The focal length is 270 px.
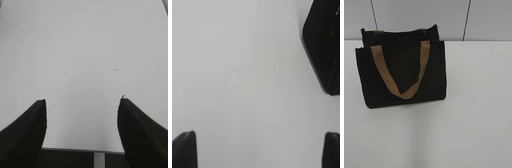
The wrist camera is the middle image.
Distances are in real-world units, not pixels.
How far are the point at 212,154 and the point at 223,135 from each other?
0.027 meters

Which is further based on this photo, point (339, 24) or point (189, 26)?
point (189, 26)

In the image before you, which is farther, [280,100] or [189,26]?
[189,26]

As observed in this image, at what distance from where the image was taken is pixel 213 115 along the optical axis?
0.355 metres

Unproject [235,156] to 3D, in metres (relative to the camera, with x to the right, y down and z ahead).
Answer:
(-0.024, 0.083, 0.317)

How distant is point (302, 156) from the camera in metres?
0.317

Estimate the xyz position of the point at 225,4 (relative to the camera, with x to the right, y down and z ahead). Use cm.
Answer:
(-6.0, -15.5, 53.8)

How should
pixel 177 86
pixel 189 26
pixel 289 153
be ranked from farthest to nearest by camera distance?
pixel 189 26 → pixel 177 86 → pixel 289 153

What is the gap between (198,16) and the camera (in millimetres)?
505

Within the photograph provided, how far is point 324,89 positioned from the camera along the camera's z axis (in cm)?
38.9

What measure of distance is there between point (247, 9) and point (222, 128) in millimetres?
274

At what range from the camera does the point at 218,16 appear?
1.665 feet

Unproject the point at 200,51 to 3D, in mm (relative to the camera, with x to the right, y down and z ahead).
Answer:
(-87, -51, 437)

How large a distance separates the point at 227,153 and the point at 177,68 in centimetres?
16.1

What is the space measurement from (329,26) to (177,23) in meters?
0.271

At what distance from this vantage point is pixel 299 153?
32.0 centimetres

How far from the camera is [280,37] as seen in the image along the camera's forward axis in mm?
469

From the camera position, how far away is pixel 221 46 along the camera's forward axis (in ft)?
1.470

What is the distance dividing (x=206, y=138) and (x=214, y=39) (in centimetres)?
19.2

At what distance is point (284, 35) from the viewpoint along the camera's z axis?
1.553 feet

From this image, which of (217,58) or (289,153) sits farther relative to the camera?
(217,58)

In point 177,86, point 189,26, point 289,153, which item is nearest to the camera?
point 289,153

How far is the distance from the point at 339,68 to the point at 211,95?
6.79 inches
